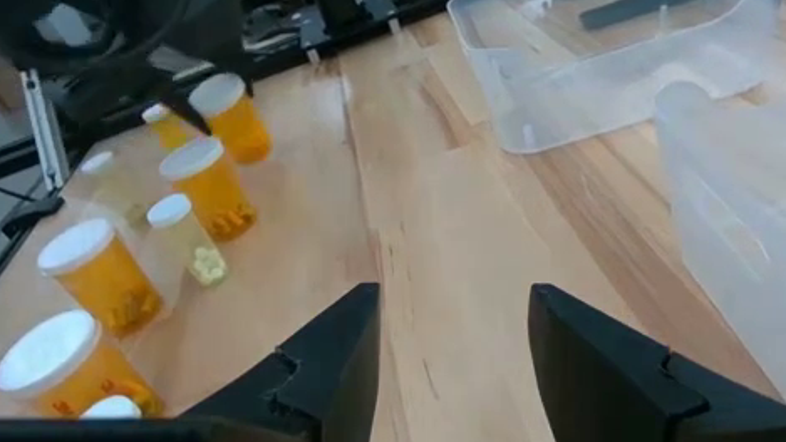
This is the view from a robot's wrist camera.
Query: To push the white cap at pixel <51, 350> off the farther of the photo's left and right edges, which side of it do I poke, left or right?
Result: left
Query: Suppose the small pale bottle at pixel <185, 238> gets packed so it sits right over the white cap at pixel <51, 350>. In the photo, does the small pale bottle at pixel <185, 238> move left or right?
Result: left
